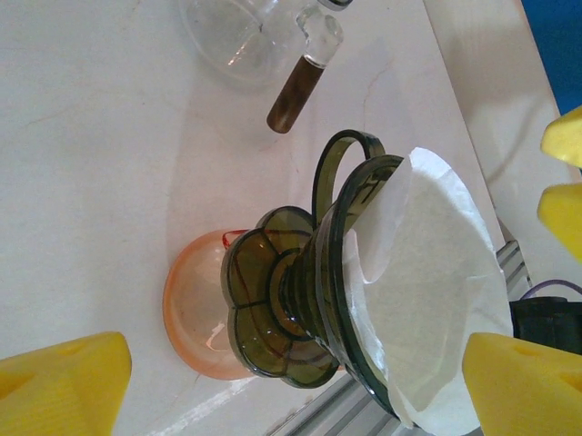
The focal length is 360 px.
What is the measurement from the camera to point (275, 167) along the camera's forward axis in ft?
1.073

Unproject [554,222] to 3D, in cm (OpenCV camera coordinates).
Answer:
(9.9, 0.2, 13.3)

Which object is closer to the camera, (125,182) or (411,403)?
(411,403)

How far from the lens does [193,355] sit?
0.771 feet

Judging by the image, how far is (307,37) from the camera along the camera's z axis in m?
0.254

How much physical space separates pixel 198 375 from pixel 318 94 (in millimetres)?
300

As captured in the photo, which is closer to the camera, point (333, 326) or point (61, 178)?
point (333, 326)

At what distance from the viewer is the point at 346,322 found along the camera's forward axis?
0.109m

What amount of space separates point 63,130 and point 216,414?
0.693 feet

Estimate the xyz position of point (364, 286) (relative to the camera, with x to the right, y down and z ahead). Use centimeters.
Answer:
(2.3, 2.1, 11.1)

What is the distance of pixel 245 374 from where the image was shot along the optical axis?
10.13 inches

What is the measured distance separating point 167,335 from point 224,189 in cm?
11.7

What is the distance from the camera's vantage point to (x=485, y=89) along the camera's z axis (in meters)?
0.653

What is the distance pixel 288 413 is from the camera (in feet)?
0.912

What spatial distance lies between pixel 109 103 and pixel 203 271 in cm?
13.2

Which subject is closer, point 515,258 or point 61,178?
point 61,178

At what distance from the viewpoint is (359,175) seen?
0.428ft
